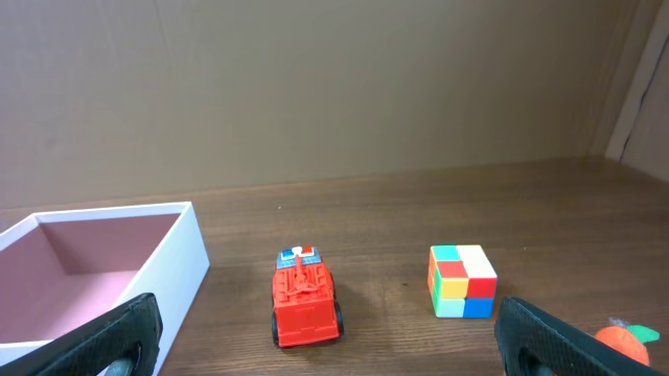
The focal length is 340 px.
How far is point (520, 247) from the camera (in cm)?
41.1
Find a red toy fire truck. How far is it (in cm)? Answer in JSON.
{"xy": [307, 320], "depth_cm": 27.3}
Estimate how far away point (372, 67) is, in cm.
55.5
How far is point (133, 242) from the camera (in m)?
0.404
